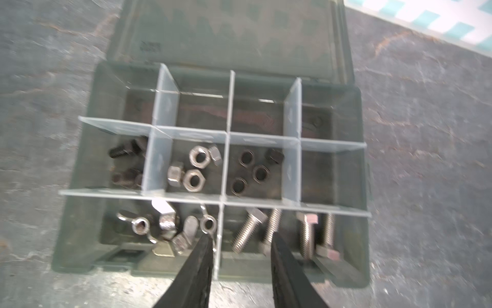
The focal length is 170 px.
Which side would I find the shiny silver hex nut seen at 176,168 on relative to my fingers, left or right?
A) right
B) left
B
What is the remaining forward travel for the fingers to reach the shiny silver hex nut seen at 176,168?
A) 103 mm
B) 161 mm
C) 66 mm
A
